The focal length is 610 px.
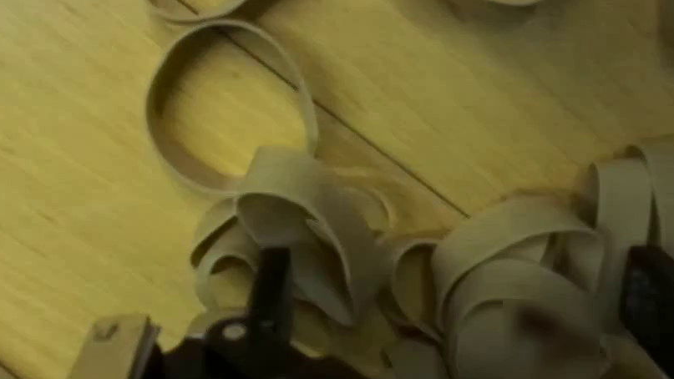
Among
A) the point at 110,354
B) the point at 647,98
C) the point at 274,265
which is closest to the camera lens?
the point at 110,354

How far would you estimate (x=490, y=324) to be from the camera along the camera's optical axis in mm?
151

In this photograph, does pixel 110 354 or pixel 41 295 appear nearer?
pixel 110 354

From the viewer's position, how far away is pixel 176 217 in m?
0.16

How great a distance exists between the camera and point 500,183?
0.546ft

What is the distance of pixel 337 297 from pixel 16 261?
0.09 metres

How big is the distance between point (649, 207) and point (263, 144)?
100 mm

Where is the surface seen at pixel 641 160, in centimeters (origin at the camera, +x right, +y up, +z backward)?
(7.8, 0.7, -15.7)

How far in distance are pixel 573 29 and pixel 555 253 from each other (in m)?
0.06

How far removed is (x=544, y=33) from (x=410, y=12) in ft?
0.11

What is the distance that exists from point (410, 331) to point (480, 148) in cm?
5.4

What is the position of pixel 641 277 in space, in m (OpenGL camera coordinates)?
(0.072, -0.021, -0.143)

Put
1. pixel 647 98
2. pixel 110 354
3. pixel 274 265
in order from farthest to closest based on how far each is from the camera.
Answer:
pixel 647 98 → pixel 274 265 → pixel 110 354

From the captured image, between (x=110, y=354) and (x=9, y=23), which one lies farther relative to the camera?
(x=9, y=23)

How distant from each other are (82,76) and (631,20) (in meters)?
0.14

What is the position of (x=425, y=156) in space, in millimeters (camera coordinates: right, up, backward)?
(24, 9, -162)

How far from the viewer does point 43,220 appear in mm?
159

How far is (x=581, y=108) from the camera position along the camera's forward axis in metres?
0.16

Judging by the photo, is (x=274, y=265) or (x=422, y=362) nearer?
(x=274, y=265)

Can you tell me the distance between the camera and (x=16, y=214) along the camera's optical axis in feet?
0.52

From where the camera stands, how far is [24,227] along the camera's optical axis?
0.16 m

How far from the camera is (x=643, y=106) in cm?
16.2

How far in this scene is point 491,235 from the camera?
0.500 feet
